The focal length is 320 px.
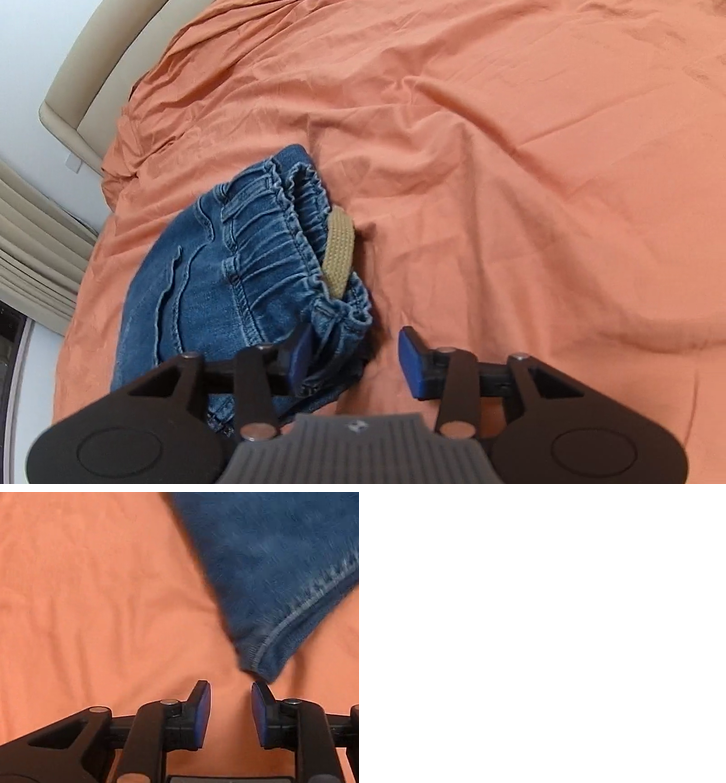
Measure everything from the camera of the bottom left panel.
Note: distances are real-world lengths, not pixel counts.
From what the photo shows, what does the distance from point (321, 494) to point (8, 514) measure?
0.273m

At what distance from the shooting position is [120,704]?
0.175m

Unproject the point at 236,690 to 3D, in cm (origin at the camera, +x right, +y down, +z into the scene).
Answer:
(2.9, 2.8, 16.3)

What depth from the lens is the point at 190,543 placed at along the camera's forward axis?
7.85 inches

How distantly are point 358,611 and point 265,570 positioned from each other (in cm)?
6.0

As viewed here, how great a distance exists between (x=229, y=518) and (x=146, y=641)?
9.3 cm

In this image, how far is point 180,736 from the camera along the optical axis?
0.320 feet

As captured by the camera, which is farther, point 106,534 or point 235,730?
point 106,534

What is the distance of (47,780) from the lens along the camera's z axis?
0.063 m

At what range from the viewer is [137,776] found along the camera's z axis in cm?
6.7

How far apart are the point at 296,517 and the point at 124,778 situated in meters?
0.180

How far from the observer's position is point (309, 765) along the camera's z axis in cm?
6.5

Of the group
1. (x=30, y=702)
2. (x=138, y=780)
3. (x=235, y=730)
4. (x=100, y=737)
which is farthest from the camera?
(x=30, y=702)

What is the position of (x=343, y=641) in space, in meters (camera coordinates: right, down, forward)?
(0.088, 0.003, 0.157)

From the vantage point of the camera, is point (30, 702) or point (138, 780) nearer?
point (138, 780)

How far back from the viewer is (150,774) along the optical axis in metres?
0.067

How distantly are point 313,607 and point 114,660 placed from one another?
0.382 ft

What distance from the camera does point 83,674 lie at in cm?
18.7

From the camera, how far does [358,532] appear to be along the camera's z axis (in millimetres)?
170

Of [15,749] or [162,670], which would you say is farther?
[162,670]

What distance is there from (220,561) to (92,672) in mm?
101

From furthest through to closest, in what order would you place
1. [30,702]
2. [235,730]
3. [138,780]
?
[30,702] → [235,730] → [138,780]

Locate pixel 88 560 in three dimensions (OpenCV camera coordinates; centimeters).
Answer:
(-6.5, -5.2, 21.4)
